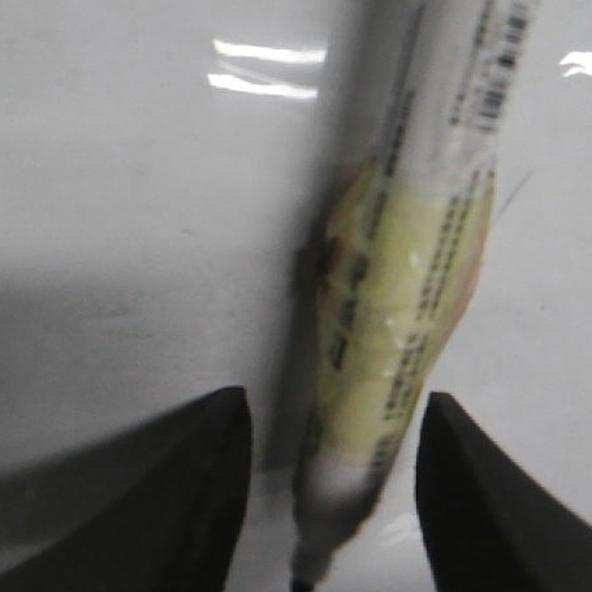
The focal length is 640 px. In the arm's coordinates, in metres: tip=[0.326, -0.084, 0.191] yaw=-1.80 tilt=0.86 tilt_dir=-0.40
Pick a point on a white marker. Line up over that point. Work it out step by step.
White marker: pixel (407, 320)
Spot straight below the gripper: (334, 437)
Offset right in the image: about 0.002 m
Offset up in the image: about 0.008 m
Image right, in the arm's axes = (cos(yaw), sin(yaw)) = (cos(-1.80), sin(-1.80)) = (-0.227, -0.974)
Image up, in the arm's axes = (-sin(yaw), cos(yaw)) = (0.974, -0.227)
Move = offset right * image right + offset up * image up = 0.002 * (-0.227, -0.974) + 0.008 * (0.974, -0.227) = (0.007, -0.004) m
Goal = tip + move = (0.326, -0.084) + (0.007, -0.004) = (0.333, -0.088) m
Distance to move = sqrt(0.007^2 + (-0.004)^2) = 0.008 m
Already lined up (within 0.02 m)? 0.008 < 0.02, so yes
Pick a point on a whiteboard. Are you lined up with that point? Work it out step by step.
Whiteboard: pixel (76, 164)
Spot straight below the gripper: (334, 437)
Offset right in the image: about -0.046 m
Offset up in the image: about 0.030 m
Image right, in the arm's axes = (cos(yaw), sin(yaw)) = (cos(-1.80), sin(-1.80)) = (-0.227, -0.974)
Image up, in the arm's axes = (-sin(yaw), cos(yaw)) = (0.974, -0.227)
Move = offset right * image right + offset up * image up = -0.046 * (-0.227, -0.974) + 0.030 * (0.974, -0.227) = (0.040, 0.038) m
Goal = tip + move = (0.326, -0.084) + (0.040, 0.038) = (0.366, -0.046) m
Distance to move = sqrt(0.040^2 + 0.038^2) = 0.055 m
Lined up (within 0.02 m)? 0.055 >= 0.02, so no
